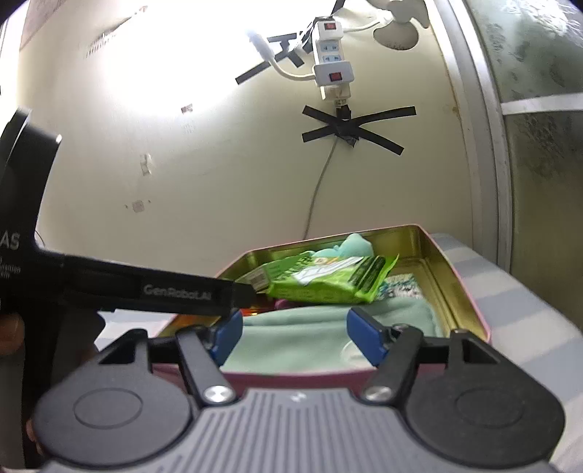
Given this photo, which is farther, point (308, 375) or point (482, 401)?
point (308, 375)

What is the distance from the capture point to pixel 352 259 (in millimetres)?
298

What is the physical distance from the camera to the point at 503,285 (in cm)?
27.4

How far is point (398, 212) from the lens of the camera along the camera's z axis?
51.1 cm

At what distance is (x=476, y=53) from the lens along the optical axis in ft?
1.038

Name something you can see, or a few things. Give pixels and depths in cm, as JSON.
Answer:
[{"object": "packet", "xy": [328, 280], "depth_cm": 25.6}, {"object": "pouch", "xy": [299, 331], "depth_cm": 22.9}, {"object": "power strip", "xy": [332, 58], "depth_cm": 39.1}]

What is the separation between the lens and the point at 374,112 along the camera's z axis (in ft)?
1.481

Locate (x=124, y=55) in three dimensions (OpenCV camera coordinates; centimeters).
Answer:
(-41.5, -48.1, 42.9)

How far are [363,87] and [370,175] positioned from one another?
6.90 inches

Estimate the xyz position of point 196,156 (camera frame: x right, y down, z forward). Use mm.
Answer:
(-204, -198, 510)

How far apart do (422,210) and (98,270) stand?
54.3cm

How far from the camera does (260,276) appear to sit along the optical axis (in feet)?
1.057

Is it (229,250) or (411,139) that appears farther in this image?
(229,250)

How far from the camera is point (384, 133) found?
0.463 m

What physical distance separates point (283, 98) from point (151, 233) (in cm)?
42.0

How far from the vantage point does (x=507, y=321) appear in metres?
0.218

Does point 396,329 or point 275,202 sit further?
point 275,202

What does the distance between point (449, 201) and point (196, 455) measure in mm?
582
